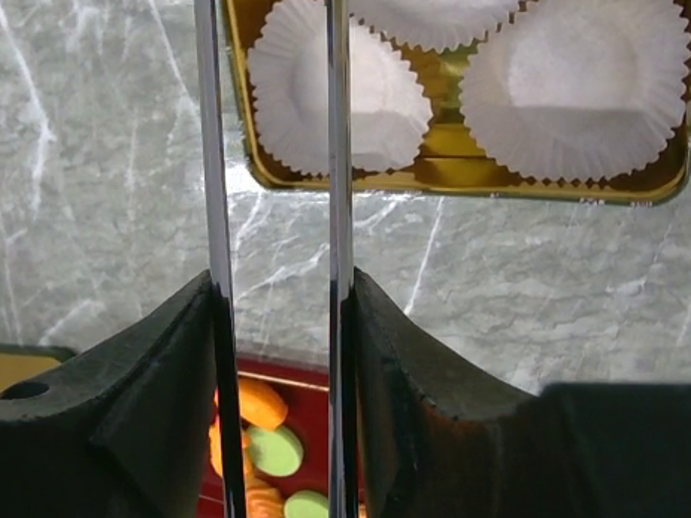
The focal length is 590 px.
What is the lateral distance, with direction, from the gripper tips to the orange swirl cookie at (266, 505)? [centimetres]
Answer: left 2.4
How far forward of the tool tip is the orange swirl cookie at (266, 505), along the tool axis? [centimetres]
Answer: 2.7
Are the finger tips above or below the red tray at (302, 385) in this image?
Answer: above
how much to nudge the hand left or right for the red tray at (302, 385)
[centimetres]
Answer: right 0.3
